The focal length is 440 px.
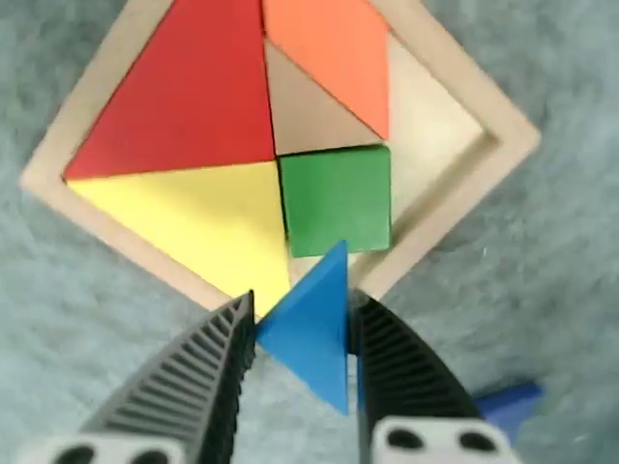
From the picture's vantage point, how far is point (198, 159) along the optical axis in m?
0.13

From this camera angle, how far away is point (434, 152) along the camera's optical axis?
134mm

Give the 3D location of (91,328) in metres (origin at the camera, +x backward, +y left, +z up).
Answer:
(-0.177, 0.083, -0.041)

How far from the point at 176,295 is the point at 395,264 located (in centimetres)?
8.4

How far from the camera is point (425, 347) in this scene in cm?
9.8

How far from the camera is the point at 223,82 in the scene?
117 millimetres

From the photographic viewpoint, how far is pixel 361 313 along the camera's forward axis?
0.361ft

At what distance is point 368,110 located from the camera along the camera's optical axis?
12.4cm

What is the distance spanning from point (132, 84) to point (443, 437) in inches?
4.21

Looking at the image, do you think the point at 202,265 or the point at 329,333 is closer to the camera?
the point at 329,333

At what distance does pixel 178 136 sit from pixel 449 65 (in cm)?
7.7

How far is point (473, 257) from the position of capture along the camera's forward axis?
0.516ft

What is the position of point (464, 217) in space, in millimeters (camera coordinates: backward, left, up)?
(-148, -56, 3)

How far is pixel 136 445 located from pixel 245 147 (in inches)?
3.18

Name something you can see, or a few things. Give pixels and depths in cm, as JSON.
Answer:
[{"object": "tray", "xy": [503, 147], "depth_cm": 13.5}, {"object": "green square", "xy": [338, 199], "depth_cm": 13.5}]

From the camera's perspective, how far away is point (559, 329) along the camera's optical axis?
181mm
